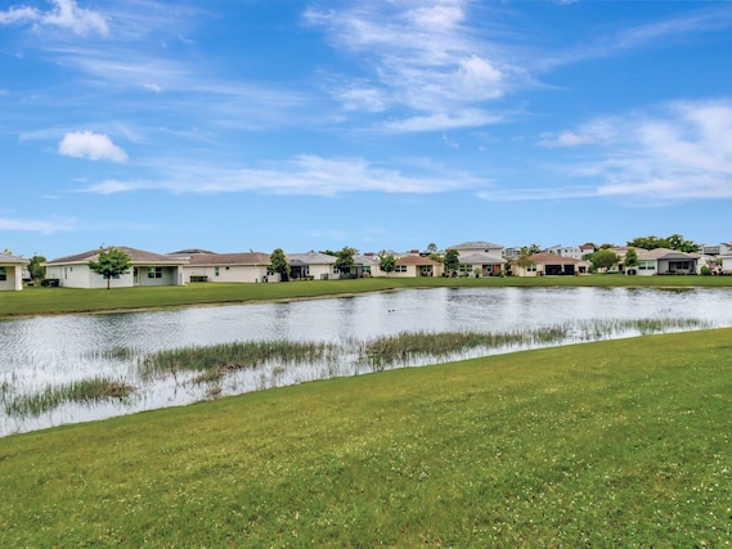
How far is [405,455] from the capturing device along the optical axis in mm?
8958

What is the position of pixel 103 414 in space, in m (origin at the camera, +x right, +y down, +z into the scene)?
(-7.96, 4.26, 15.34)

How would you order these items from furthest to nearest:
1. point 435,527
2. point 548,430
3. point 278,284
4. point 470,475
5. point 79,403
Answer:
point 278,284 → point 79,403 → point 548,430 → point 470,475 → point 435,527

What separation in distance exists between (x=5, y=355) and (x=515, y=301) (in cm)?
4452

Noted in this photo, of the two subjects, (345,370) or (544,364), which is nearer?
(544,364)

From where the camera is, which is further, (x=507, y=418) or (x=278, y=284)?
(x=278, y=284)

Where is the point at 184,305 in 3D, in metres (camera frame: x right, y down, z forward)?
(-17.84, 3.06, 49.91)

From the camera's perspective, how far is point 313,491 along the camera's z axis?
26.1 feet

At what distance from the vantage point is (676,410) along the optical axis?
10.3 metres

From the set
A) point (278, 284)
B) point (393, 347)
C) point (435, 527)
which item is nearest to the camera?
point (435, 527)

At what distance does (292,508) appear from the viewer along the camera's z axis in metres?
7.52

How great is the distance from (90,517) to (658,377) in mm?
12927

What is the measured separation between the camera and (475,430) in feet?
32.7

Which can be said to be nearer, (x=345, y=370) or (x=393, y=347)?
(x=345, y=370)

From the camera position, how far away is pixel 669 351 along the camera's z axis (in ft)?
56.9

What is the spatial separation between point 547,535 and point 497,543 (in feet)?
2.18

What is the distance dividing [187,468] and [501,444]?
5580 mm

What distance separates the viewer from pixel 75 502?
26.1 ft

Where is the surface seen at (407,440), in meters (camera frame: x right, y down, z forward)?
(0.77, 3.13, 9.68)

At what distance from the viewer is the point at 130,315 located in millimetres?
41835

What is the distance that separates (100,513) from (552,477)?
684 centimetres

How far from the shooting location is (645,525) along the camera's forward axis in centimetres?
664

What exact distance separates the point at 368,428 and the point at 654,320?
30980mm
